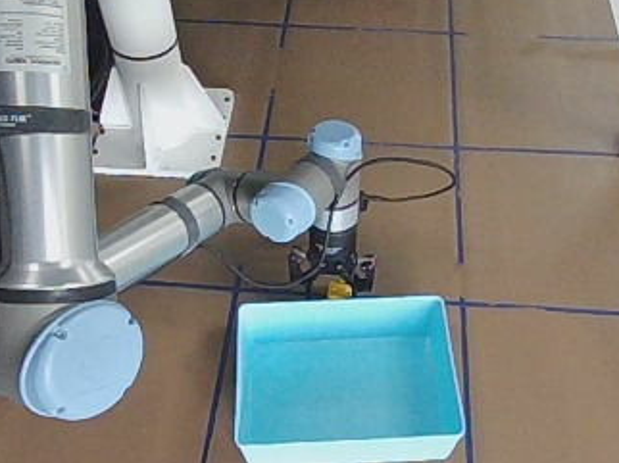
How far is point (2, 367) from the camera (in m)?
0.653
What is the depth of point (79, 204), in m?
0.647
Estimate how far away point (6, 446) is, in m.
1.085
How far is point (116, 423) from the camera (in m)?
1.104
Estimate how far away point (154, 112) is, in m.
1.371
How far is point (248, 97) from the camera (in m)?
1.564
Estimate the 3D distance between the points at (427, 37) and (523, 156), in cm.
44.7
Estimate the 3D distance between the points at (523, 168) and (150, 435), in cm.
89.1
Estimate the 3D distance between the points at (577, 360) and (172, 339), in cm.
67.6
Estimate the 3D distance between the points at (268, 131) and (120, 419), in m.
0.704
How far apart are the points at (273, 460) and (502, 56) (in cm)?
112.0
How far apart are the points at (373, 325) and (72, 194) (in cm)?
63.0
